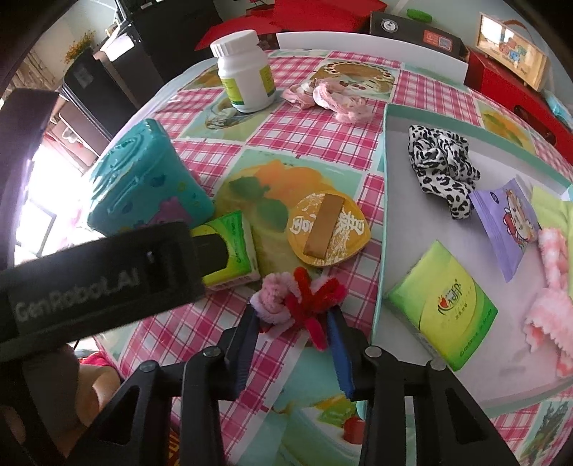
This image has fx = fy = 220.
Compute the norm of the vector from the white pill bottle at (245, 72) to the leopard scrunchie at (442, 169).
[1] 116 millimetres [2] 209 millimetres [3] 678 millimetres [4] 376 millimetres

[2] 209 millimetres

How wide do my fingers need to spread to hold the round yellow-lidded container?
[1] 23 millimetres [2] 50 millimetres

[2] 50 millimetres

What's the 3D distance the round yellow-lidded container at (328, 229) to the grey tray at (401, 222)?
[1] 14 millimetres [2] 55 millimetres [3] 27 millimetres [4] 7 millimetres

[2] 55 millimetres

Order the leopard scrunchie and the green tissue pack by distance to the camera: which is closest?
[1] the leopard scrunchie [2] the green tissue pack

[2] the green tissue pack

